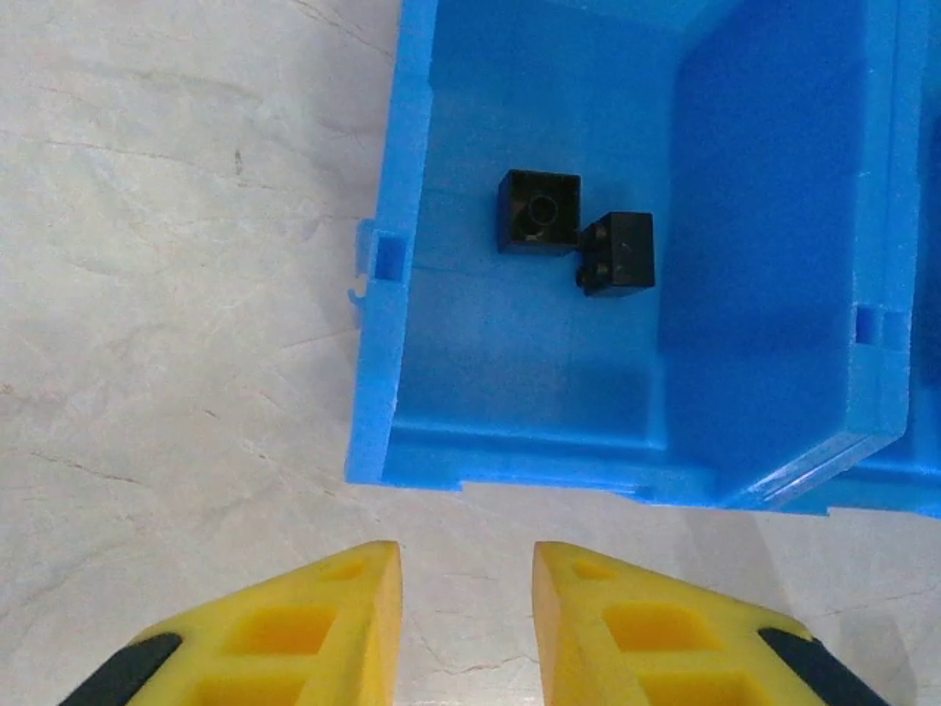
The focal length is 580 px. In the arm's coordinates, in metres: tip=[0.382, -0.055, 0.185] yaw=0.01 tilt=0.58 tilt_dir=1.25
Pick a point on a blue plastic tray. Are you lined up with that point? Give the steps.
Blue plastic tray: pixel (756, 124)
Spot straight below the gripper: (399, 487)
Offset right in the picture ≈ 0.136 m
Offset up in the picture ≈ 0.135 m
Picture right, in the arm's axes = (cos(yaw), sin(yaw)) = (cos(0.01), sin(0.01)) = (1.000, 0.010)
Picture up, in the arm's axes = (-sin(yaw), cos(yaw)) = (-0.010, 1.000)
Move = offset right × picture right + offset up × picture up = 0.136 × (1.000, 0.010) + 0.135 × (-0.010, 1.000) = (0.135, 0.136) m
Target = tip + move = (0.382, -0.055) + (0.135, 0.136) = (0.517, 0.081) m
Distance to move = √(0.135² + 0.136²) = 0.192 m
Lined up (within 0.02 m)? 0.192 ≥ 0.02, so no
